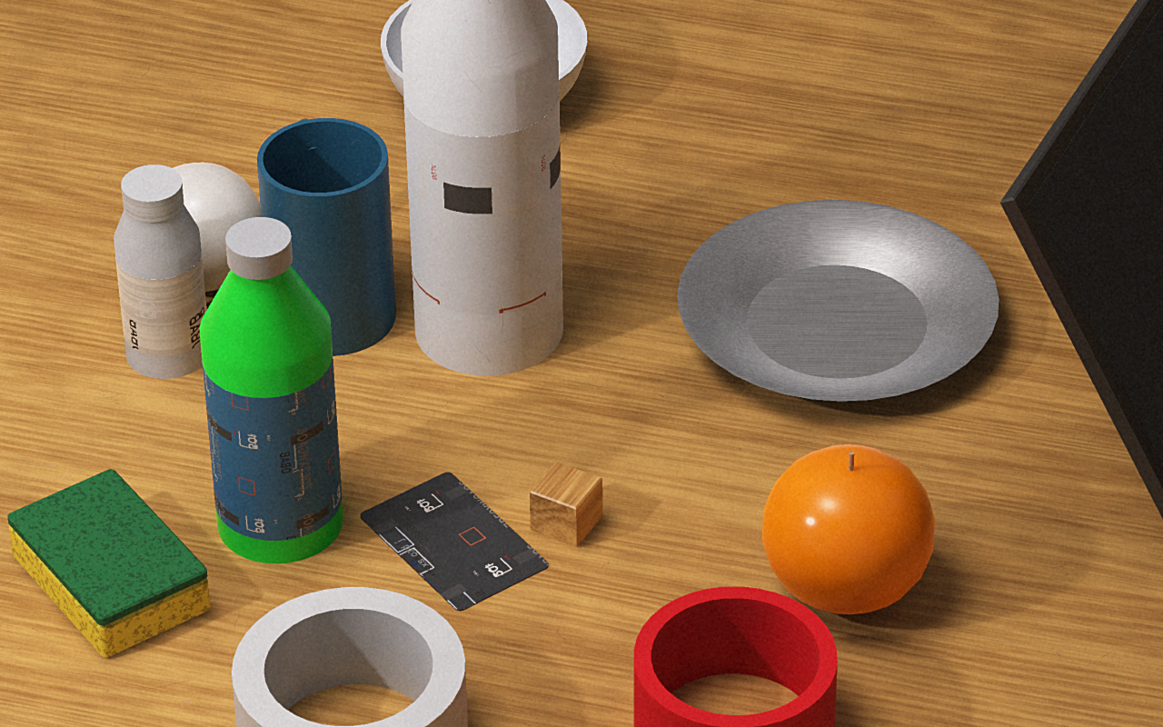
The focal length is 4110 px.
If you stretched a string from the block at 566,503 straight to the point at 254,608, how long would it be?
About 0.16 metres.
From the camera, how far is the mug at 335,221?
About 2.04 metres.
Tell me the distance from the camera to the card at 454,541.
About 1.98 metres.
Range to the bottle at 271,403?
About 1.91 metres.
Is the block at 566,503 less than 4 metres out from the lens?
Yes.
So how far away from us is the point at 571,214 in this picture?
About 2.18 metres.
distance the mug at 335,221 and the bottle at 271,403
About 0.16 metres.
